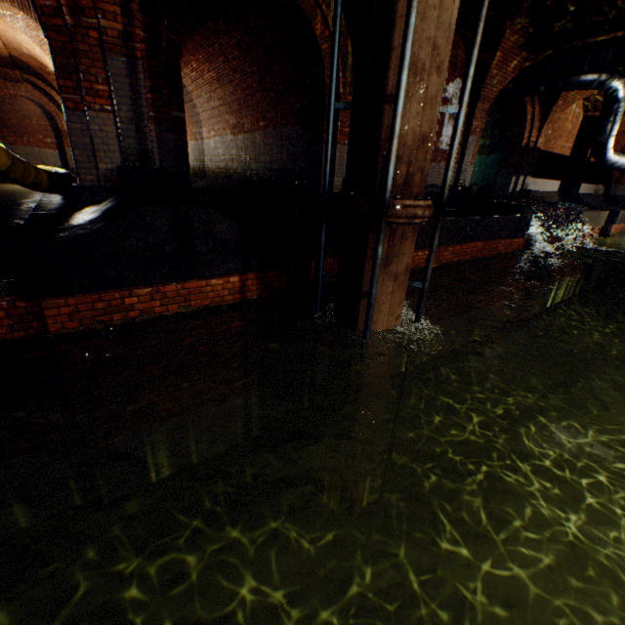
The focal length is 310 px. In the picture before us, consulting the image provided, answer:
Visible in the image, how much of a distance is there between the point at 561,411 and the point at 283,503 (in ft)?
28.3

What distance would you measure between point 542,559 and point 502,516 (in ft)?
2.60

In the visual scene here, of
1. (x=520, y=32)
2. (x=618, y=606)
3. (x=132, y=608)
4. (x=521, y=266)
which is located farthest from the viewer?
(x=521, y=266)

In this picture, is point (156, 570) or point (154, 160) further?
point (154, 160)

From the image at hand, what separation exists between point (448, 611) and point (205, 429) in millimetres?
4861

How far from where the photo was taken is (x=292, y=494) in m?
5.93

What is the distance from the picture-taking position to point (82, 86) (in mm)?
4711

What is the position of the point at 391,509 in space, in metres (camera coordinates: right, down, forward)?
(1.52, 3.81, 6.05)

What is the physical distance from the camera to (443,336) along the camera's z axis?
9719 millimetres

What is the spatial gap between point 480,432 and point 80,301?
29.4ft

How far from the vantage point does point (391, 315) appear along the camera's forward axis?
14.2 feet

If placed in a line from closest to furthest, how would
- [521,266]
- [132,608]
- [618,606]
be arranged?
1. [132,608]
2. [618,606]
3. [521,266]

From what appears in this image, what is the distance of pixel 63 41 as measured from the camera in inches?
179

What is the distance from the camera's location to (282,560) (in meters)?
5.12

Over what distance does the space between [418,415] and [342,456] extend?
3.56m

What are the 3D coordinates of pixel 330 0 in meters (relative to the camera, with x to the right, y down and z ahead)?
(0.36, -6.28, 6.29)

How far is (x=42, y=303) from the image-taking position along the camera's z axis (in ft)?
11.9

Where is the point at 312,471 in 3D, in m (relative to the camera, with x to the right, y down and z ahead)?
(-0.01, 3.24, 6.39)

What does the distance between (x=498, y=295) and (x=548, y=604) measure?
8459 mm

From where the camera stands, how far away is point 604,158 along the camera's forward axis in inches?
448

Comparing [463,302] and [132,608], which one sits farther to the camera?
[463,302]

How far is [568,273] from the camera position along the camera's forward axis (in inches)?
583

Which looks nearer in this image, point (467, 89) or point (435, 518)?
point (467, 89)
